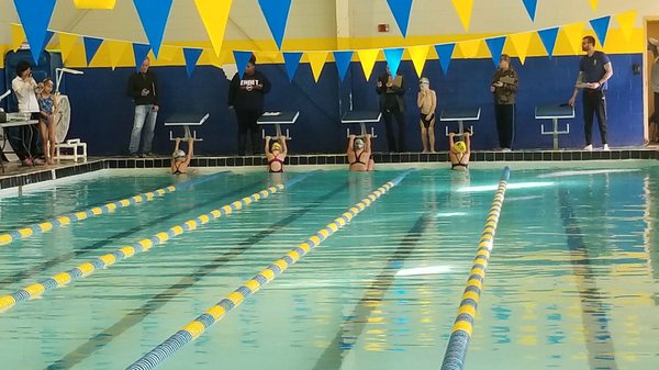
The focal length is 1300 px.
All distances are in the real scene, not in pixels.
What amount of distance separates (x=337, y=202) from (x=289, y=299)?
5321mm

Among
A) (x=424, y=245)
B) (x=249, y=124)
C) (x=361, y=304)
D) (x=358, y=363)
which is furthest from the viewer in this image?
(x=249, y=124)

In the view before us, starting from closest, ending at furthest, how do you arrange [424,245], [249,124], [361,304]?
[361,304] < [424,245] < [249,124]

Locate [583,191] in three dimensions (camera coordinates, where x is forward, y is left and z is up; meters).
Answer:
(12.42, -2.43, -0.06)

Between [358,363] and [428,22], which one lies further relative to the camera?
[428,22]

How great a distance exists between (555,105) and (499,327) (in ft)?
39.3

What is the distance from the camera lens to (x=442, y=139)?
17969mm

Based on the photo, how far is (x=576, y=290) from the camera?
6.65 m

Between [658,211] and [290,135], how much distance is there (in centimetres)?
862

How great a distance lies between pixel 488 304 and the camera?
6.31m

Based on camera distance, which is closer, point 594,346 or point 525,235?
point 594,346

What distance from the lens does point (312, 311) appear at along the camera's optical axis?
20.7ft

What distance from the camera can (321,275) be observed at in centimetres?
742

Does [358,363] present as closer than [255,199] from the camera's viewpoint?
Yes

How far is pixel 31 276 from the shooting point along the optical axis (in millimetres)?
7559

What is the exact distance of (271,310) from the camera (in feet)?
20.7

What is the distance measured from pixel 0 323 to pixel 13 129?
10450mm

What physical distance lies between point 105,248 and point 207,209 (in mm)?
2853

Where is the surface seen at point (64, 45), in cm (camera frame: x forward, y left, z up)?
(1465, 300, 158)

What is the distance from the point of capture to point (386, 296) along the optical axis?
6.66m

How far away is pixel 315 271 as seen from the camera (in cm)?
755

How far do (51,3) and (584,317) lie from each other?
11.6ft

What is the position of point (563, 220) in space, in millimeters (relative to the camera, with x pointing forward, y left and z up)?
(9938, -1796, -269)
